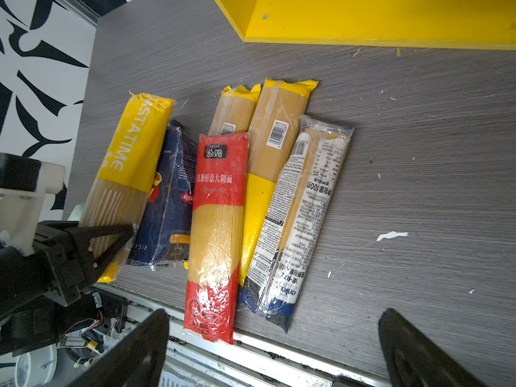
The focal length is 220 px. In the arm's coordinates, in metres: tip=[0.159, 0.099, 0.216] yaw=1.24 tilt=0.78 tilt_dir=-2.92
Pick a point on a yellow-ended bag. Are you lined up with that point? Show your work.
Yellow-ended bag: at (133, 144)
Going straight down, the gripper lands at: (349, 263)
Offset right in the image: about -0.263 m
Offset up in the image: about 0.153 m
Image right, in the arm's axes = (cos(yaw), sin(yaw)) = (cos(1.24), sin(1.24)) = (0.325, 0.946)
Image up, in the arm's axes = (-sin(yaw), cos(yaw)) = (-0.946, 0.325)
Move = offset right * image right + offset up * image up = -0.263 * (0.325, 0.946) + 0.153 * (-0.946, 0.325) = (-0.230, -0.199) m
Target = tip + move = (0.159, 0.099) + (-0.230, -0.199) = (-0.071, -0.100) m
Length of the move = sqrt((-0.230)^2 + (-0.199)^2) = 0.304 m
Lined up (within 0.02 m)? 0.304 >= 0.02, so no
